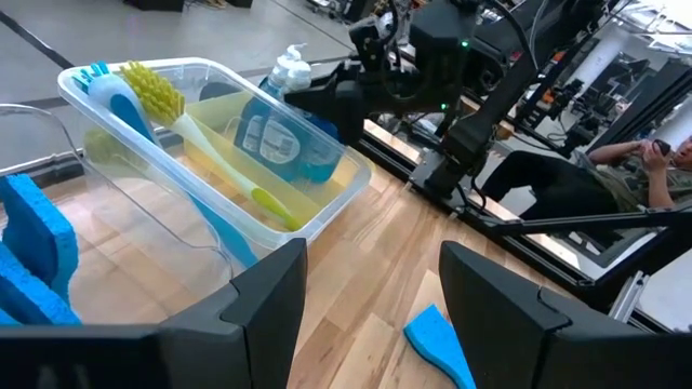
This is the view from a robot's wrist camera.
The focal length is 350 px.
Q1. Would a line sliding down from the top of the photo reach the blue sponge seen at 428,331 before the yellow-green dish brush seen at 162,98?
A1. No

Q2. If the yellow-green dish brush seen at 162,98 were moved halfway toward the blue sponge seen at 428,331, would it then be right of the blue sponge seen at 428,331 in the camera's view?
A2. No

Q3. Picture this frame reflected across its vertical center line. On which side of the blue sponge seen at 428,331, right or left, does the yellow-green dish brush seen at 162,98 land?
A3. Right

